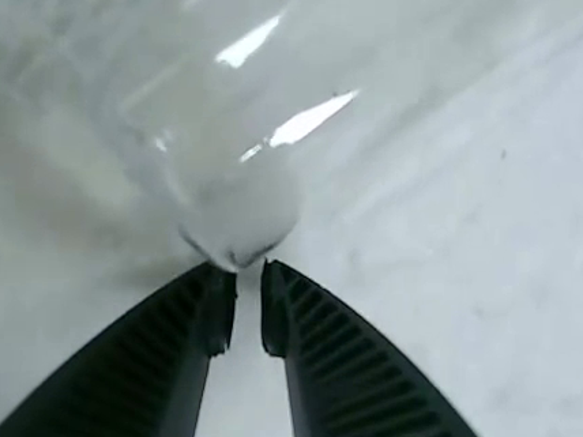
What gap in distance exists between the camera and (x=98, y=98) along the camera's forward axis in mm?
116

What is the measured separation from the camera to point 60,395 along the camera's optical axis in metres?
0.09

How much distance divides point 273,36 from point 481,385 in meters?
0.09

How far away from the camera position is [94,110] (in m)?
0.12

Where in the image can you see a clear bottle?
(239, 204)

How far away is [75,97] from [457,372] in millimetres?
103

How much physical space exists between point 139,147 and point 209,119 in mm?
15

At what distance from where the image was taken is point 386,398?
0.09 meters

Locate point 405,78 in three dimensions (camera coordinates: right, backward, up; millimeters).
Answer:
(23, -124, 28)

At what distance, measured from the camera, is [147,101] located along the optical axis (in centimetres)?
11.8

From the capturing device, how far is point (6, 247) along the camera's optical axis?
0.12 m

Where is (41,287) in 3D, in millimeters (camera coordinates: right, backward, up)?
(-51, -125, -14)

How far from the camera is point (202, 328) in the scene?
0.11 meters

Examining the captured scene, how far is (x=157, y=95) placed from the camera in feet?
0.39

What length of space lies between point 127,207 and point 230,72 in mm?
34
